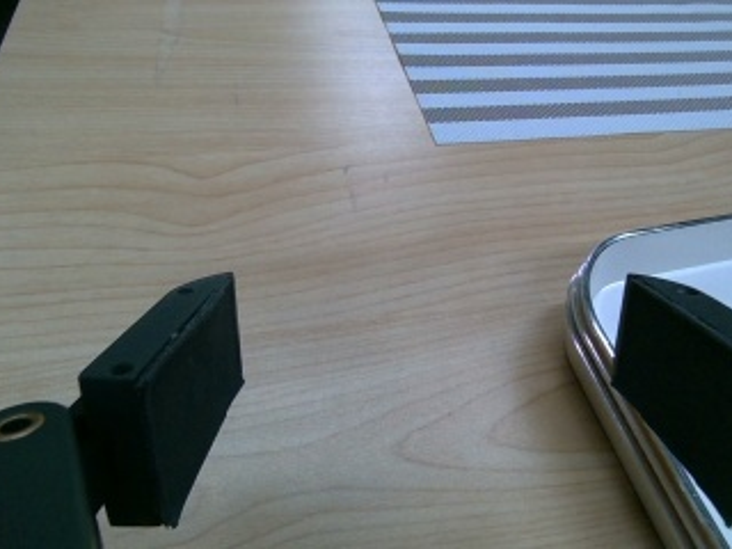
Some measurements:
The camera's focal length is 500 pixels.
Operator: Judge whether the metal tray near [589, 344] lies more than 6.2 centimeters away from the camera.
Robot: yes
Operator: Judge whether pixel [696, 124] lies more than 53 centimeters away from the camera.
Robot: no
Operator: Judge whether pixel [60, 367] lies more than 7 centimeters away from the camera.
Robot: yes
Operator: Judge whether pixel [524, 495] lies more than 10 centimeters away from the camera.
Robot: yes
